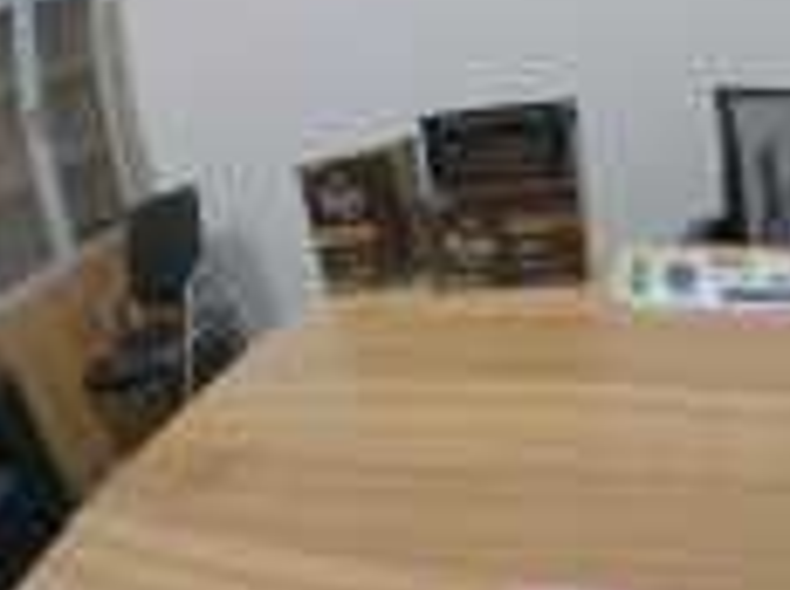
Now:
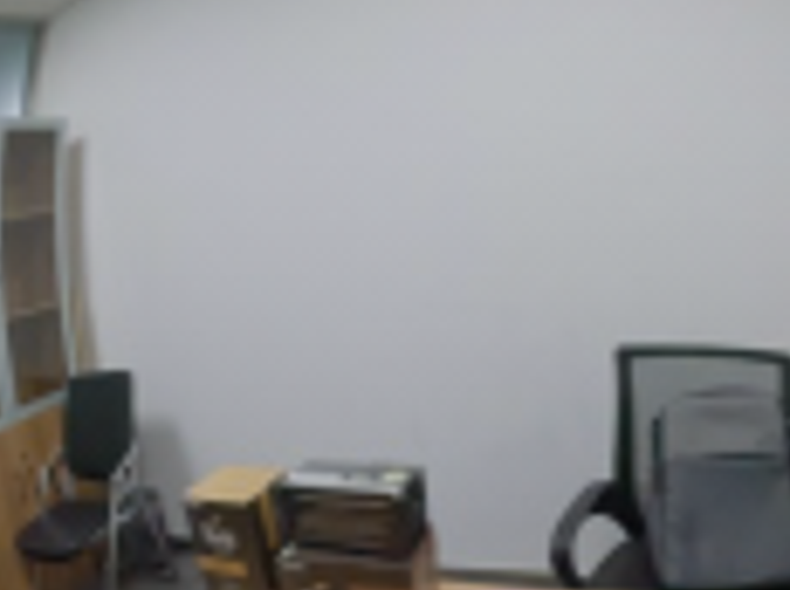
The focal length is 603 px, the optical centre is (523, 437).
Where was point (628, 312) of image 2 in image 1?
[715, 69]
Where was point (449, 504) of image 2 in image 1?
hidden
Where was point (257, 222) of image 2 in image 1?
[318, 20]
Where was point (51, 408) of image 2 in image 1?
[111, 243]
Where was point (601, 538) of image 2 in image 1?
hidden
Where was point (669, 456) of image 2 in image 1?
[782, 182]
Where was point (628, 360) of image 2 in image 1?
[727, 100]
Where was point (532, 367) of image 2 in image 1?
[621, 125]
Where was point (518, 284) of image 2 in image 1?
[600, 45]
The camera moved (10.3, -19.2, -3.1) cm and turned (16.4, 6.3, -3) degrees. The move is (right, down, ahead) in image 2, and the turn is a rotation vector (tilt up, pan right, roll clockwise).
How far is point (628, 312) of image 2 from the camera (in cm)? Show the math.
Same point in image 1: (715, 69)
Lens distortion: too large to triangulate
Depth by eye ≈ 165.4 cm
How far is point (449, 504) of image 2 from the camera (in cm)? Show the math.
Same point in image 1: hidden, so can't triangulate
Depth by eye ≈ 193.0 cm
